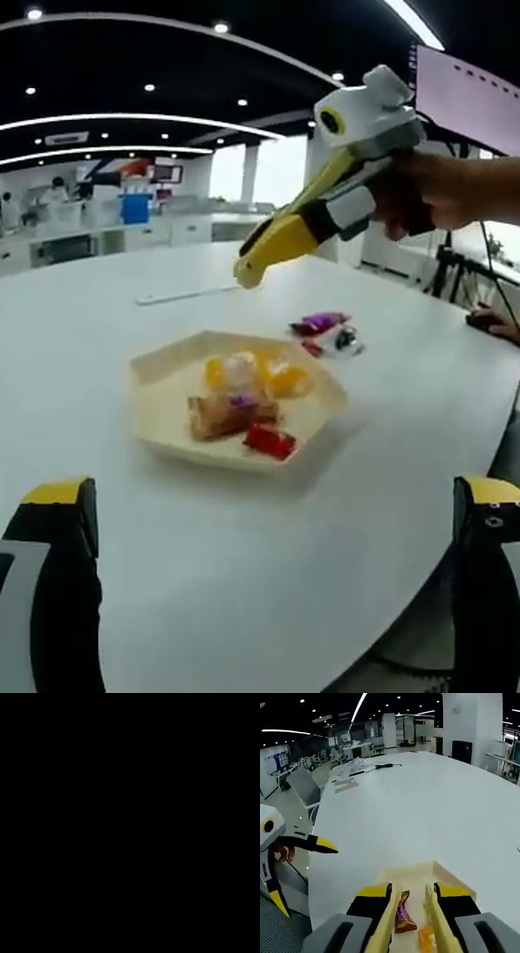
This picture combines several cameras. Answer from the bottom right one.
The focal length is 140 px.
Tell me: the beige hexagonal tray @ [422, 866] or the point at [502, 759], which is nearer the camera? the beige hexagonal tray @ [422, 866]
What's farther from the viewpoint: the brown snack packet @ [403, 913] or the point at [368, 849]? the point at [368, 849]
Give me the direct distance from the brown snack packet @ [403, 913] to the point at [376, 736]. 7.053 m
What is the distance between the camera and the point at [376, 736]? 5.698 m
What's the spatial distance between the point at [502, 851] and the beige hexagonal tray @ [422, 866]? 0.240 m
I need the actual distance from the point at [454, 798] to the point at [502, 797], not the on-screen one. 0.281 m
